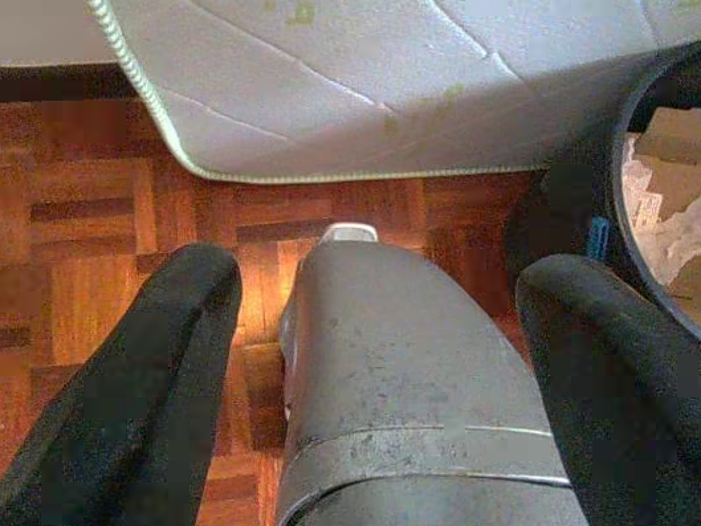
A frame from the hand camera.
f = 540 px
What depth does the camera see the spot at pixel [37, 175] at? Give it in centimetres. 65 centimetres
What depth does the camera see the spot at pixel [479, 398] at? Give it in centimetres. 13 centimetres
What depth does the camera see the spot at pixel [440, 107] at? Give it in centimetres. 51 centimetres
What depth does the camera see the spot at pixel [362, 154] at? Give it in centimetres. 61 centimetres
What depth does the camera see the spot at pixel [255, 130] at? Give it in centimetres. 51 centimetres
What depth does the camera see the spot at pixel [184, 301] at? Give it in centimetres. 8 centimetres
